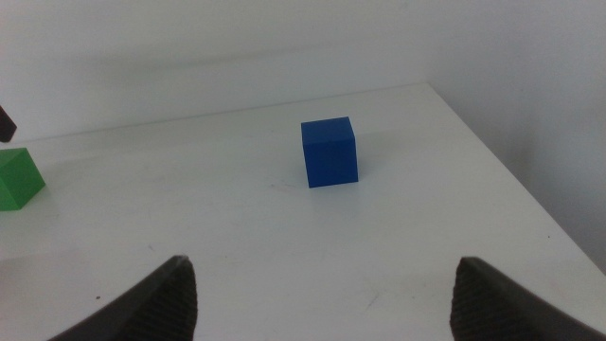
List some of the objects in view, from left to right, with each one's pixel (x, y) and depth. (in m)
- green cube: [21, 179]; 0.473 m
- blue cube: [329, 146]; 0.409 m

